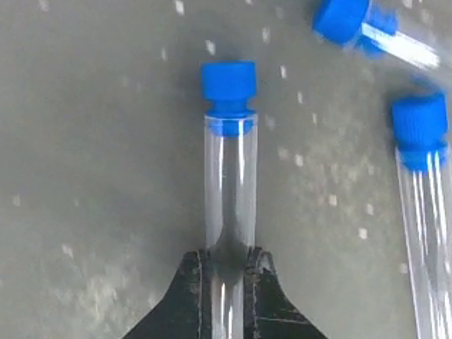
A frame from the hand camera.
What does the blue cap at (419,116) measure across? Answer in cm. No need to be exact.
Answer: 1 centimeter
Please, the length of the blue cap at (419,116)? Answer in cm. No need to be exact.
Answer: 2 centimeters
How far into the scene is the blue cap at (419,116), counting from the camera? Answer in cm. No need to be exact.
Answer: 13 centimeters
